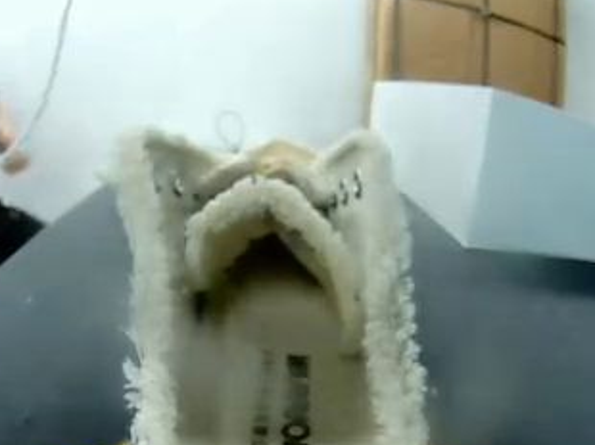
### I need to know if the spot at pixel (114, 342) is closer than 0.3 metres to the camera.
Yes.

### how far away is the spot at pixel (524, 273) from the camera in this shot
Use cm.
About 30.2 centimetres.

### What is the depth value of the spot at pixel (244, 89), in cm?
About 145.6 centimetres.

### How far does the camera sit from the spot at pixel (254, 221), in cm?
About 12.4 centimetres.

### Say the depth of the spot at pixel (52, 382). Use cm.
About 14.8 centimetres.

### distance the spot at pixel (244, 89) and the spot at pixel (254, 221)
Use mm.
About 1434 millimetres.

